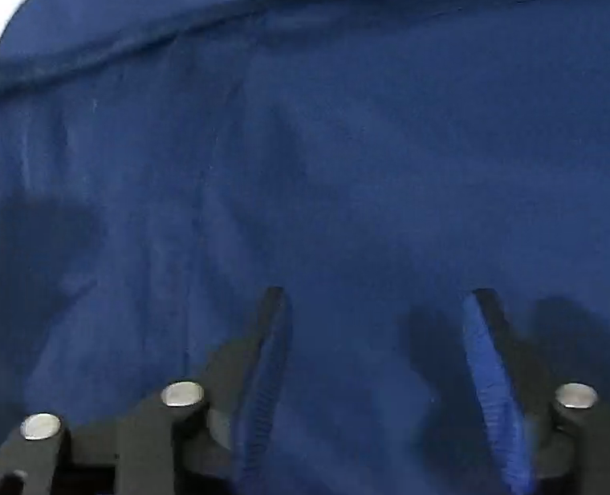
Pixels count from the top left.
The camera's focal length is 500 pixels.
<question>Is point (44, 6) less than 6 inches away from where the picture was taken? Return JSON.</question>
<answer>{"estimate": false}</answer>
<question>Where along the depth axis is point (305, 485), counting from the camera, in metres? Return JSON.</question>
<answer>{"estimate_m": 0.158}</answer>
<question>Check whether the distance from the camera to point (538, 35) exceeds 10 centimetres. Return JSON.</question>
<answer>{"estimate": true}</answer>
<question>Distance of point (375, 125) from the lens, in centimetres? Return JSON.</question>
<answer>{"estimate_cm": 19.4}</answer>
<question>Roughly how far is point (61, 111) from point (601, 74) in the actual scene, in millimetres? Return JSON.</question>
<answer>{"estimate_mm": 309}</answer>
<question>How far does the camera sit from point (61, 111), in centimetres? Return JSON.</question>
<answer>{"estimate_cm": 29.1}</answer>
